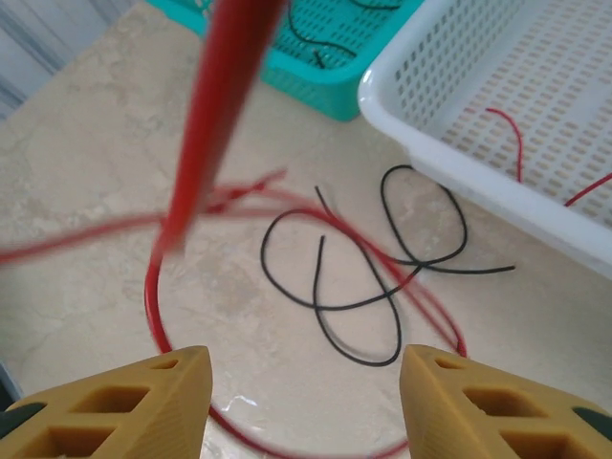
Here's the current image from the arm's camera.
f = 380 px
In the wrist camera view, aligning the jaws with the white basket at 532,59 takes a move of 21.4 centimeters right and 5.5 centimeters up.
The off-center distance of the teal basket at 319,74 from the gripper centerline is 0.8 centimeters right.
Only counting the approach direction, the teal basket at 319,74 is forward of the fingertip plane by 22.9 centimeters.
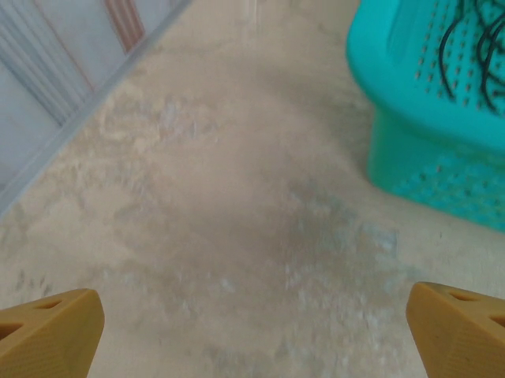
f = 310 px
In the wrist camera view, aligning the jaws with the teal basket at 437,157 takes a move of 7.6 centimeters right and 2.8 centimeters up.
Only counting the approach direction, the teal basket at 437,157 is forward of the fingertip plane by 4.9 centimeters.
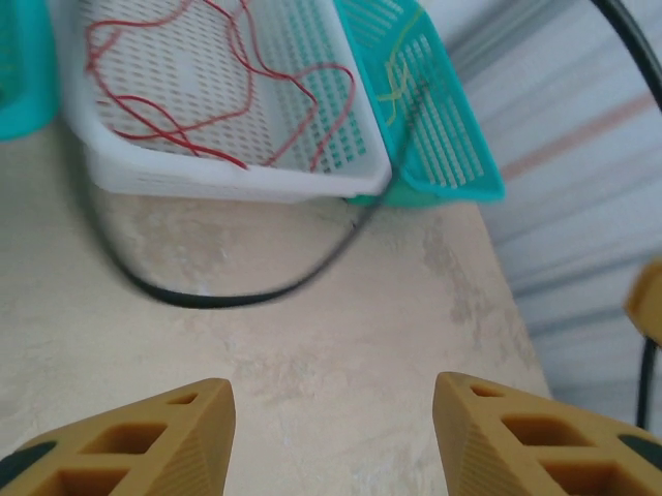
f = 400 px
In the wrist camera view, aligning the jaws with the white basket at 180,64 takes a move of 14.5 centimeters left and 5.9 centimeters up.
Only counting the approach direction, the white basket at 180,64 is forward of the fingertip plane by 35.4 centimeters.
